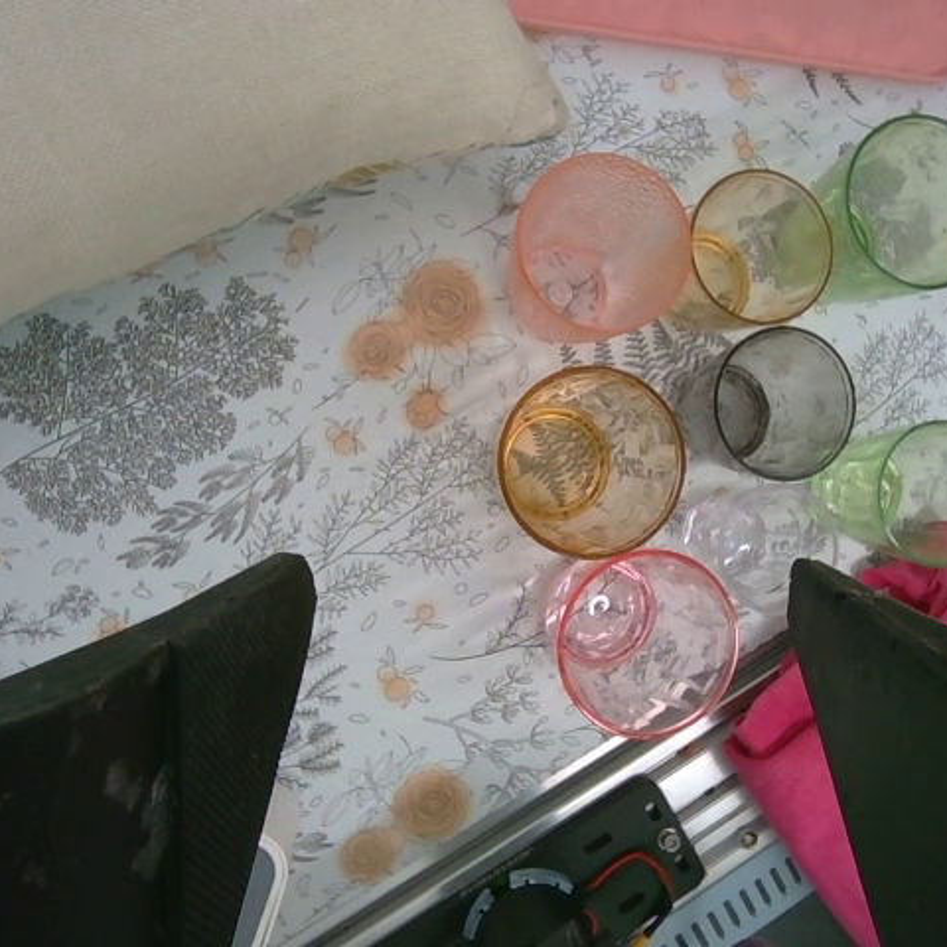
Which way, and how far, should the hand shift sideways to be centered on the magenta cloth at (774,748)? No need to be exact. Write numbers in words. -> Right: one hundred twenty-four millimetres.
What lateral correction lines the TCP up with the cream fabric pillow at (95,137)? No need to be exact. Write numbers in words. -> Left: one hundred fifty-nine millimetres.
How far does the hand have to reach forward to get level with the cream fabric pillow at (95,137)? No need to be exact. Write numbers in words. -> One hundred seventy-nine millimetres.
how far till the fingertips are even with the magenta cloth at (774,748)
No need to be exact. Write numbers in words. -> Seventy-five millimetres.
